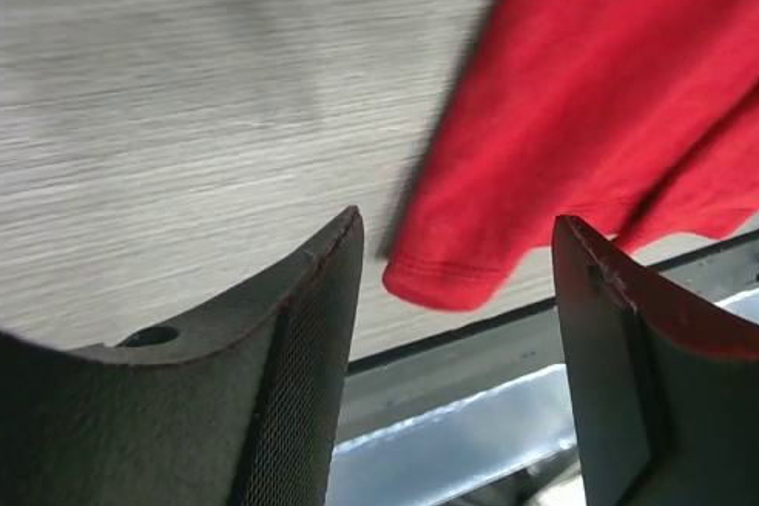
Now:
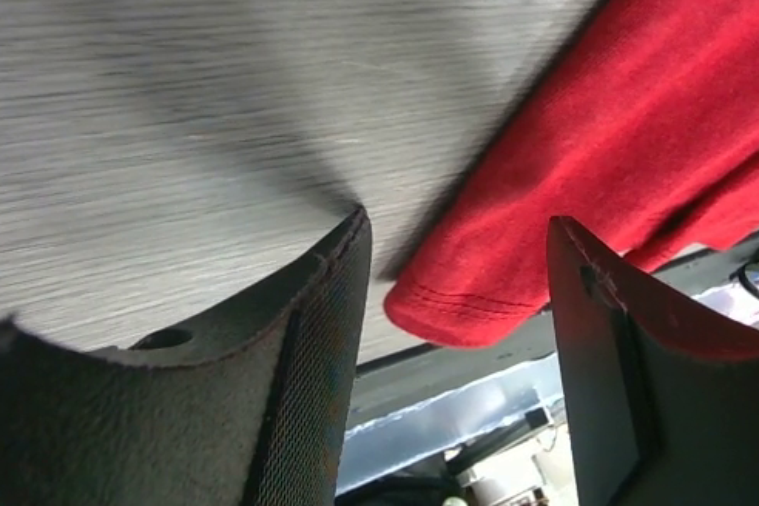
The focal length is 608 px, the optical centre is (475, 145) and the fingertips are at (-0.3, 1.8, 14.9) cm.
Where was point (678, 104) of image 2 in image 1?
[588, 89]
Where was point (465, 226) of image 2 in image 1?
[430, 198]
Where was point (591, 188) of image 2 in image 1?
[530, 163]
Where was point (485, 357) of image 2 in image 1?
[509, 352]
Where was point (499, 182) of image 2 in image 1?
[448, 159]
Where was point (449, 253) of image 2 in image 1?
[422, 224]
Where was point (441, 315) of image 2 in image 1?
[426, 281]
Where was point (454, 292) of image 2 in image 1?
[432, 259]
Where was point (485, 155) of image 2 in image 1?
[435, 138]
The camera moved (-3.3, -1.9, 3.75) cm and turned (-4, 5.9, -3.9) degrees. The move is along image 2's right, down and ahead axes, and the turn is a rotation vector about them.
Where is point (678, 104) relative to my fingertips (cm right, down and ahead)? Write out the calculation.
Same point in image 1: (588, 89)
Lens distortion: small
Without the rotation = (588, 89) rotated by (4, -5.9, 3.9) degrees = (530, 53)
Parallax in x = 530 - 678 = -148 px
Pixels from centre = 530 - 475 = 55 px
Depth = (focal length · move right - pixels from centre · move ahead) / parallax = (608 · (-3.3) - 55 · 3.75) / (-148) = (-2006.4 - 206.25) / (-148) = -2212.65 / (-148) = 15.0 cm
Right of the camera = (x - centre x) · depth / focal length = (678 - 475) · 15.0 / 608 = 5.0 cm
Down from the camera = (y - centre y) · depth / focal length = (104 - 145) · 15.0 / 608 = -1.0 cm
Offset = (right, down, depth) - fingertips = (5.0, -1.0, 15.0) - (-0.3, 1.8, 14.9) = (5.3, -2.8, 0.1) cm
Between the fingers? no
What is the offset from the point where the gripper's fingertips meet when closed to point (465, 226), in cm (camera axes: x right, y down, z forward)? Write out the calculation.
Same point in image 1: (430, 198)
Lens distortion: small
Without the rotation = (430, 198) rotated by (4, -5.9, 3.9) degrees = (365, 150)
Parallax in x = 365 - 465 = -100 px
Pixels from centre = 365 - 475 = -110 px
Depth = (focal length · move right - pixels from centre · move ahead) / parallax = (608 · (-3.3) - (-110) · 3.75) / (-100) = (-2006.4 - (-412.5)) / (-100) = -1593.9 / (-100) = 15.9 cm
Right of the camera = (x - centre x) · depth / focal length = (465 - 475) · 15.9 / 608 = -0.3 cm
Down from the camera = (y - centre y) · depth / focal length = (226 - 145) · 15.9 / 608 = 2.1 cm
Offset = (right, down, depth) - fingertips = (-0.3, 2.1, 15.9) - (-0.3, 1.8, 14.9) = (0.0, 0.3, 1.0) cm
Between the fingers? maybe
